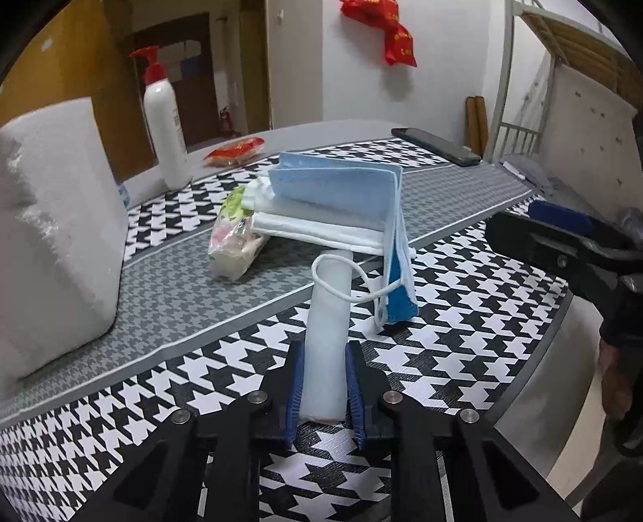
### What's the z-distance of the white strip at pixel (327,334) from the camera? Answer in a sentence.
In this image, the depth of the white strip at pixel (327,334) is roughly 5.0 in.

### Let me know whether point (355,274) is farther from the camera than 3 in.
yes

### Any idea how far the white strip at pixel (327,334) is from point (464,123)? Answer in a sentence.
The distance separating the white strip at pixel (327,334) and point (464,123) is roughly 91.5 in.

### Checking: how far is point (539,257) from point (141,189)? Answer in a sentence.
The 3D distance between point (539,257) and point (141,189) comes to 17.1 in.

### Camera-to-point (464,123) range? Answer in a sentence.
Point (464,123) lies at roughly 66.3 in from the camera.

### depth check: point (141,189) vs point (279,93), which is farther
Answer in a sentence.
Of point (141,189) and point (279,93), the one sitting further away is point (279,93).

